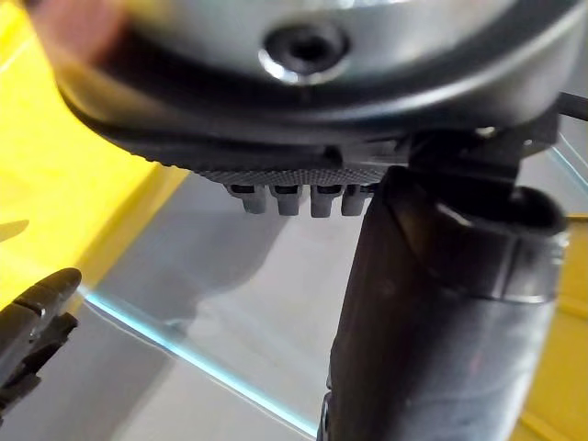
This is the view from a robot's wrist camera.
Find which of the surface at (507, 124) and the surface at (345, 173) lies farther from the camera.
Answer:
surface at (345, 173)
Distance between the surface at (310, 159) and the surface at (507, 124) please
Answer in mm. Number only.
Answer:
39
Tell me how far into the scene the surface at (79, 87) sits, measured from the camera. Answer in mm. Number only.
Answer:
50
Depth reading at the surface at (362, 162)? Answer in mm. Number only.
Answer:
67
